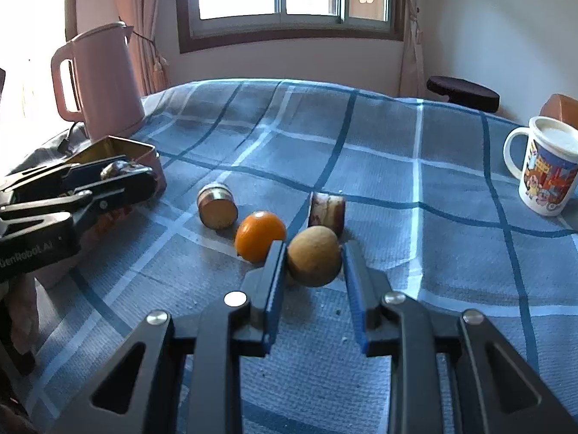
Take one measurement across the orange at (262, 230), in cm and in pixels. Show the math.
True span ≈ 4.1 cm
Edge pixels: (238, 255), (277, 216)
Span in the image = √((277 - 238)² + (255 - 216)²) = 55 px
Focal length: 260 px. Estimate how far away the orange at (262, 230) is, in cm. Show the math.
Distance from the camera = focal length · true span / span in the image = 260 · 4.1 / 55 = 19.4 cm
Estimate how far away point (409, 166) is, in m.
0.314
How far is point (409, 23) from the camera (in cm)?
194.4
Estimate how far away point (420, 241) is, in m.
0.199
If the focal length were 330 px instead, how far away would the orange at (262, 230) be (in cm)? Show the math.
Distance from the camera = focal length · true span / span in the image = 330 · 4.1 / 55 = 24.6 cm
